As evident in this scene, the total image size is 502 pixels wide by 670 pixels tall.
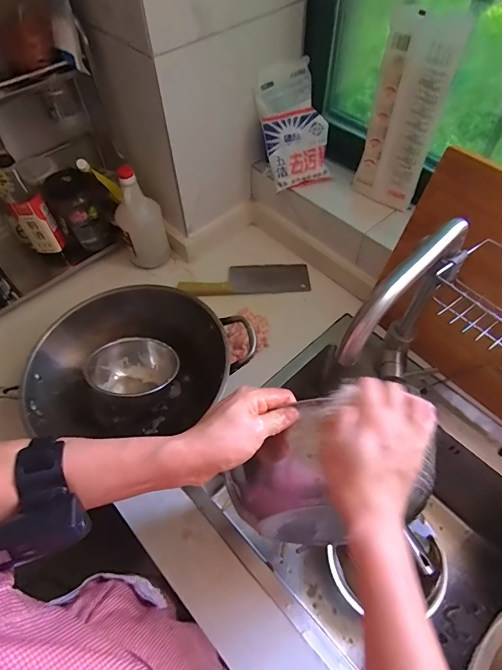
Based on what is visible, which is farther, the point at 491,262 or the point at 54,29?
the point at 54,29

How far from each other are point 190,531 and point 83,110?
29.71 inches

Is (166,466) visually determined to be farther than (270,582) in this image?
No

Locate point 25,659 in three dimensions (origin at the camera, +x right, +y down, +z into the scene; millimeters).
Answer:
(-120, 172, 214)

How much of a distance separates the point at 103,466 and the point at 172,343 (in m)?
0.392

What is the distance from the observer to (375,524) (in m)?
0.324

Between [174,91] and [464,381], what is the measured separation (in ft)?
2.147

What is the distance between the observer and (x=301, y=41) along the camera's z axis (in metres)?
0.748

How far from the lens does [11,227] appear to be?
84.2 cm

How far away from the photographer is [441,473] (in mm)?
1009

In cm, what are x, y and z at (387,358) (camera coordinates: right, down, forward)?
(22.8, 3.8, 67.4)

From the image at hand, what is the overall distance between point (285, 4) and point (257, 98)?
146 millimetres

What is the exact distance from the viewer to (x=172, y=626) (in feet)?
1.354

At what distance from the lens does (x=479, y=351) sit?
688 mm

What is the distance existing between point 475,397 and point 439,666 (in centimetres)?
44.8

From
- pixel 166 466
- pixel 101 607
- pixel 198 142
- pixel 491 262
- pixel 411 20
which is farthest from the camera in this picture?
pixel 198 142

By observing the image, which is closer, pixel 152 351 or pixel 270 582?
pixel 270 582

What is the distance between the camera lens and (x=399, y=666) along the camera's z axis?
10.79 inches

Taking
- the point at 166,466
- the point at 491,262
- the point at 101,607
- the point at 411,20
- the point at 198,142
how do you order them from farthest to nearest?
the point at 198,142, the point at 411,20, the point at 491,262, the point at 101,607, the point at 166,466

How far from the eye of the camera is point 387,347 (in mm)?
676

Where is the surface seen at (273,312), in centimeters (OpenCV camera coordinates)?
(4.7, -4.5, 81.6)

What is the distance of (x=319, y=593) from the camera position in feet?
2.353

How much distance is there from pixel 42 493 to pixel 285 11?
0.815 meters
